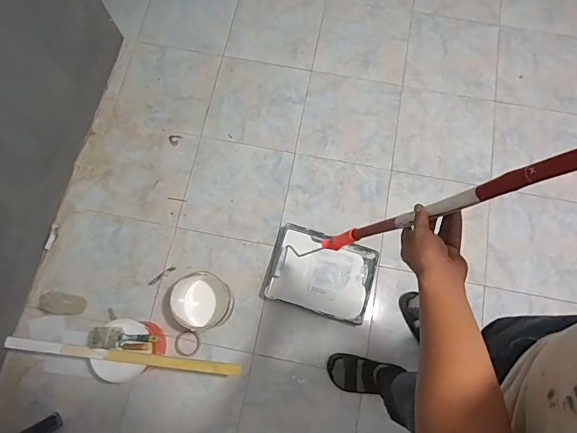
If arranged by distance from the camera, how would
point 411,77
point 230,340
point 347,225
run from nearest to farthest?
point 230,340 → point 347,225 → point 411,77

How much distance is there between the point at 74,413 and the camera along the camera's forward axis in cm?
127.2

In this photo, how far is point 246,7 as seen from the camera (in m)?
1.713

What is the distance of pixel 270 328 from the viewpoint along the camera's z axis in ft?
4.502

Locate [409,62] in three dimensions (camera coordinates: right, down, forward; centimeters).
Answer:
(51.7, -65.5, 167.7)

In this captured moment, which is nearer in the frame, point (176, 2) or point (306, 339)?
point (306, 339)

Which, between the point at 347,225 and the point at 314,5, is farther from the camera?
the point at 314,5

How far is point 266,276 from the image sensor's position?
4.627 feet

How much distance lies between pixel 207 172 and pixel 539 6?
63.37 inches

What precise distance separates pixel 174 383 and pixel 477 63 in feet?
5.664

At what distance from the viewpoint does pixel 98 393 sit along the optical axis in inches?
50.89

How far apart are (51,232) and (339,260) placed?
105.1 centimetres

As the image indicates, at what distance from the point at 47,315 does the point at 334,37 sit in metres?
1.570

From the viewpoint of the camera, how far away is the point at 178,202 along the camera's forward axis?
1.505m

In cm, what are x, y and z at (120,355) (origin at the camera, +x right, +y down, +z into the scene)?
(-50.0, 41.3, 116.9)

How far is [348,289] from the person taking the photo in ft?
4.544

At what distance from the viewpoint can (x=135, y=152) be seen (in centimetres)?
157.2

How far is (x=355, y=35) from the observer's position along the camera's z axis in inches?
67.44

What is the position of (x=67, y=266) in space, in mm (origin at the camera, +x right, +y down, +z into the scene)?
(-805, 182, 1431)

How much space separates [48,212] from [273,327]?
2.911ft

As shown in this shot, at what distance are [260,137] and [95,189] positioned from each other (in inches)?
26.57

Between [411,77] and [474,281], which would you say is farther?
[411,77]

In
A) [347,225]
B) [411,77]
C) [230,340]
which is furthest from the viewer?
[411,77]
